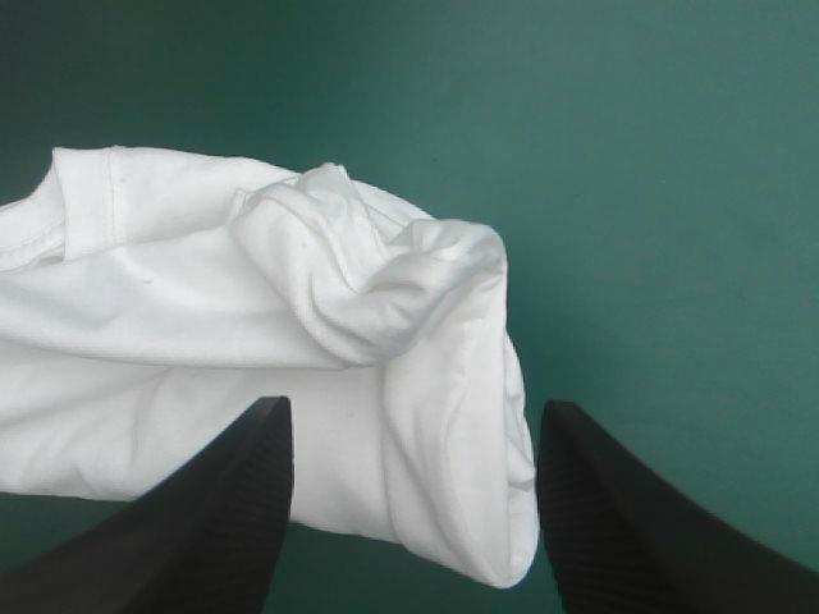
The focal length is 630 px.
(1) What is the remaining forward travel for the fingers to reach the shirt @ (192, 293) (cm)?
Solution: 8.4 cm
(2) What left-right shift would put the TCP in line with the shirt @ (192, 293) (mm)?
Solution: Left 70 mm
